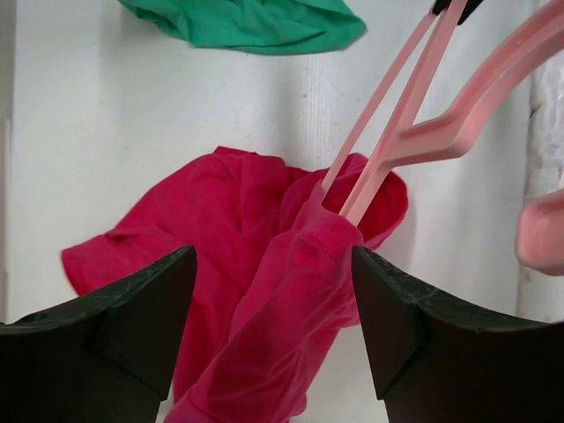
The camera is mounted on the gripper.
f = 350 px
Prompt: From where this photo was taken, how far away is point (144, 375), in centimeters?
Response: I'd say 9.8 cm.

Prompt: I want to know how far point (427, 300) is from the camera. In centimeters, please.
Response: Around 8.5 cm.

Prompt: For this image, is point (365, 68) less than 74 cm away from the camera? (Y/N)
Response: Y.

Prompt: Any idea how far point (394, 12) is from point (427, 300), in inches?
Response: About 15.8 in, straight-line.

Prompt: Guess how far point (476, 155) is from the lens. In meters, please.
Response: Its depth is about 0.366 m.

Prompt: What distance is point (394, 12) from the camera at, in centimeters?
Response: Somewhere near 38.6 cm.

